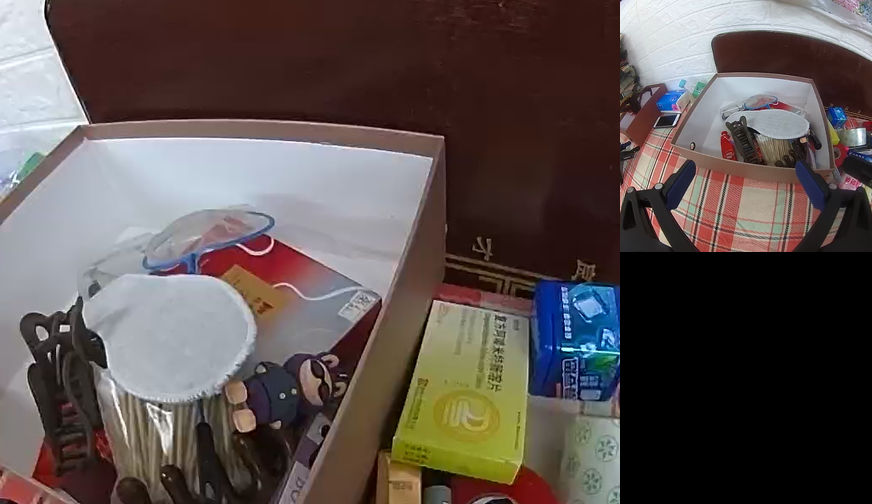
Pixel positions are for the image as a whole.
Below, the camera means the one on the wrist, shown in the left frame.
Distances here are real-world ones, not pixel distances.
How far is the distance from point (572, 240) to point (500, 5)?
0.513 feet

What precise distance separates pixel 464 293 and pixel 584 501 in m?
0.188

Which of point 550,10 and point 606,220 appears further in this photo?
point 606,220

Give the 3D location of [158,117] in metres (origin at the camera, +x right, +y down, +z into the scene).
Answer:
(-0.115, -0.108, 0.390)

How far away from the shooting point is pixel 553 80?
0.256m

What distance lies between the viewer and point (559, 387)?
28.1cm

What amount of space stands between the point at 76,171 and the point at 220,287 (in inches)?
9.06

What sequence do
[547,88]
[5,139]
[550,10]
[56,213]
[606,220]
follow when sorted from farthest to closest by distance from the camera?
[5,139] → [56,213] → [606,220] → [547,88] → [550,10]

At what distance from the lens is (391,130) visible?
0.317 meters

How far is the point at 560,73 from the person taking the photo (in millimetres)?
252

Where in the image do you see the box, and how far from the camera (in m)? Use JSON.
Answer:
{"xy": [341, 451], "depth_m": 0.190}

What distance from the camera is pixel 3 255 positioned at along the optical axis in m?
0.355

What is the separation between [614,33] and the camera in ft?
0.728

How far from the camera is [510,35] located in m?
0.251

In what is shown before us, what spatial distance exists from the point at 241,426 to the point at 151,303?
103mm

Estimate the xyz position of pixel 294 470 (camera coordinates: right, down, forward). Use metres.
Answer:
(-0.006, 0.099, 0.225)

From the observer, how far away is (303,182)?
37.4 cm

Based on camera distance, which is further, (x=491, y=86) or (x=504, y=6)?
(x=491, y=86)
